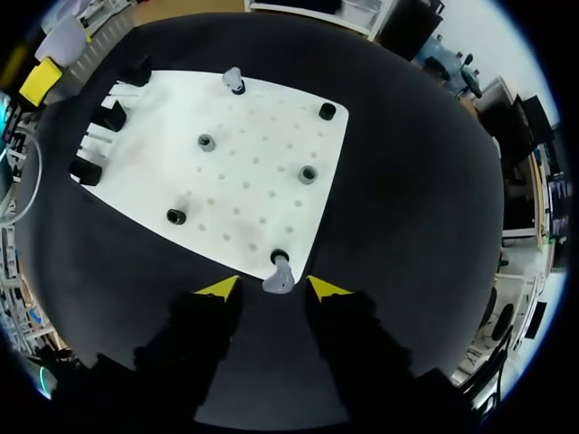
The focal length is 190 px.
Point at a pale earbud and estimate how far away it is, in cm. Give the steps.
Pixel: (279, 279)
Endpoints: (273, 273), (294, 284)
Size in pixels = sqrt((294 - 273)^2 + (284 - 273)^2) = 24 px
True size: about 1.3 cm
Distance from the camera = focal length * true size / size in pixels = 190 * 1.3 / 24 = 10.3 cm
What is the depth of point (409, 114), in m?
0.162
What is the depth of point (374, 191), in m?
0.148
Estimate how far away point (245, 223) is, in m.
0.135
